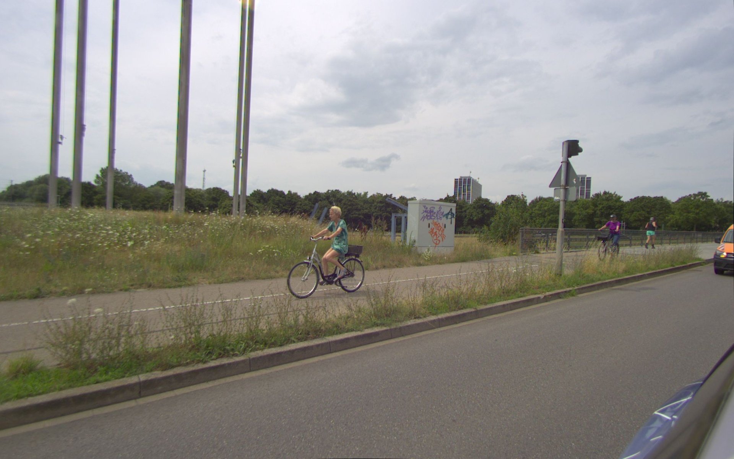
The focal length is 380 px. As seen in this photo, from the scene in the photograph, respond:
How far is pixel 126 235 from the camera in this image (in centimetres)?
1119

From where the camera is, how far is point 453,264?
1211 cm

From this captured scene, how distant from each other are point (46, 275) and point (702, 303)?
1313 centimetres

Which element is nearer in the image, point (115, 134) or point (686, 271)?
point (686, 271)

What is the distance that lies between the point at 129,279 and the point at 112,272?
0.32 metres

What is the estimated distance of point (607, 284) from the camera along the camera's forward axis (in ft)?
31.9

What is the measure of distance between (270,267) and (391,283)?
2927 mm

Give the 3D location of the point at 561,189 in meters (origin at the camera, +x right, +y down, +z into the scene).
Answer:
(5.13, -0.89, 9.77)

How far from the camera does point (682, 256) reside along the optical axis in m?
14.2

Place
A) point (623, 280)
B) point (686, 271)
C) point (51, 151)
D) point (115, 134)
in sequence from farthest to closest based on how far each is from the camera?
point (115, 134)
point (51, 151)
point (686, 271)
point (623, 280)

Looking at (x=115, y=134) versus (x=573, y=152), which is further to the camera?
(x=115, y=134)

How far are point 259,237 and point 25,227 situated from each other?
21.7 ft

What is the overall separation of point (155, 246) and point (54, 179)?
382 inches

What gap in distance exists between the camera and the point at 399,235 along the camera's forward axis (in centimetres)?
1652

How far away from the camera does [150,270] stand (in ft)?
25.4

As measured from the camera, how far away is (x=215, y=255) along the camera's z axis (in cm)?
1036

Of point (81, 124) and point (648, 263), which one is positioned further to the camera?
point (81, 124)

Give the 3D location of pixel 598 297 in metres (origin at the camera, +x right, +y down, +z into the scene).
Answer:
(5.08, 1.50, 8.16)

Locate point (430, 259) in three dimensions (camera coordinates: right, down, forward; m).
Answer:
(2.25, 1.07, 12.49)

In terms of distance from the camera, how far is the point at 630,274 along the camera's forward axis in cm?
1117

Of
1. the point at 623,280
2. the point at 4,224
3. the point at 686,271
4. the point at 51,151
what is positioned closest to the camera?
the point at 623,280

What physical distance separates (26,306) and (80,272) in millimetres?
1594

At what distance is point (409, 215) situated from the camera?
47.7 feet
